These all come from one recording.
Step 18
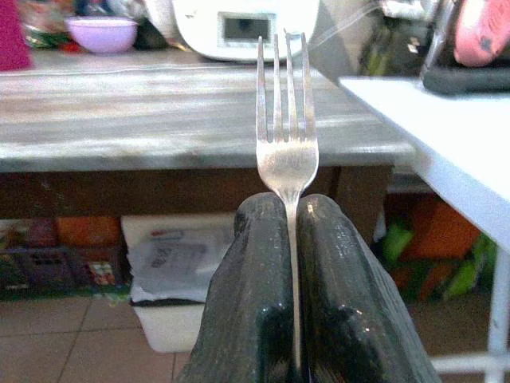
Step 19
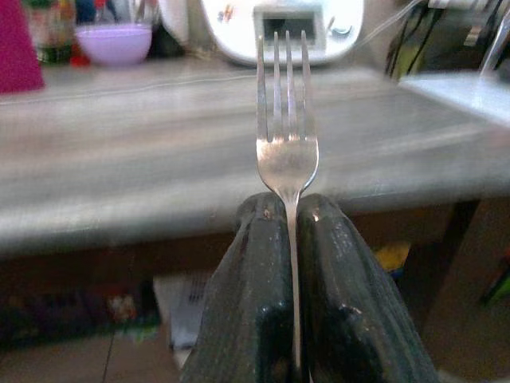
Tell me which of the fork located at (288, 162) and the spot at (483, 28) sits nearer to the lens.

fork located at (288, 162)

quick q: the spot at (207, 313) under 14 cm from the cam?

Yep

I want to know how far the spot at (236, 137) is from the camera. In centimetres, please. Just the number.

29.6

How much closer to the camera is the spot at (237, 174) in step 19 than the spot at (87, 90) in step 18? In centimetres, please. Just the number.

21.0

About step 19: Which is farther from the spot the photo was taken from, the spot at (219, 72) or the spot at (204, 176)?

spot at (219, 72)

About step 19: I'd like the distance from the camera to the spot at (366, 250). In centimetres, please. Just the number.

7.0

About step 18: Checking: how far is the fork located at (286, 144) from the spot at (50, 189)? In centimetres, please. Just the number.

30.9

